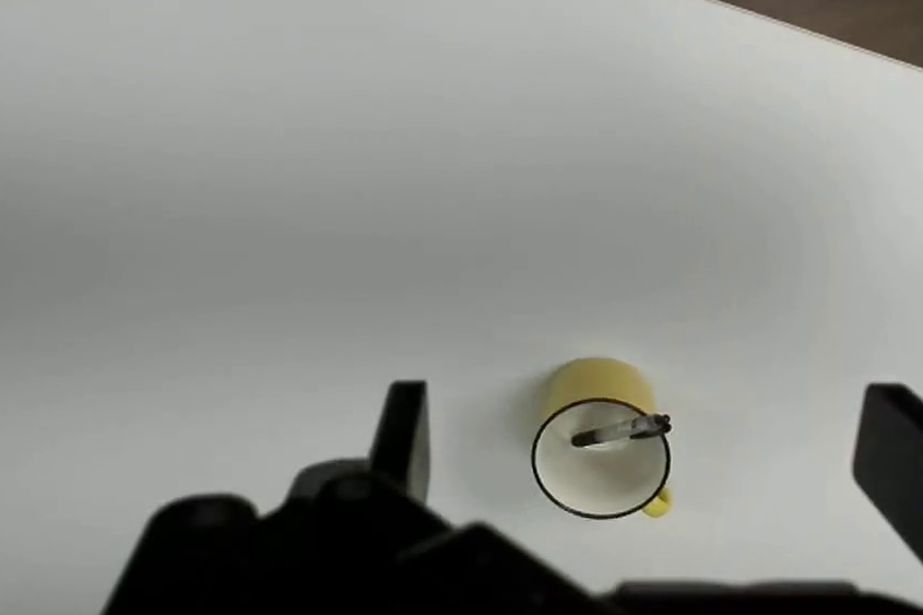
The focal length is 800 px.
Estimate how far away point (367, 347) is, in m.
0.638
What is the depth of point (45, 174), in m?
0.606
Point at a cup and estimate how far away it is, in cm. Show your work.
Position in the image: (603, 481)
Edge pixels: (598, 357), (602, 518)
Size in the image = √((602 − 598)² + (518 − 357)²) = 161 px
Actual size ≈ 11.8 cm
Distance from the camera = focal length × actual size ÷ size in the image = 800 × 11.8 ÷ 161 = 58.6 cm
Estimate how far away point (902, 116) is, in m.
0.536
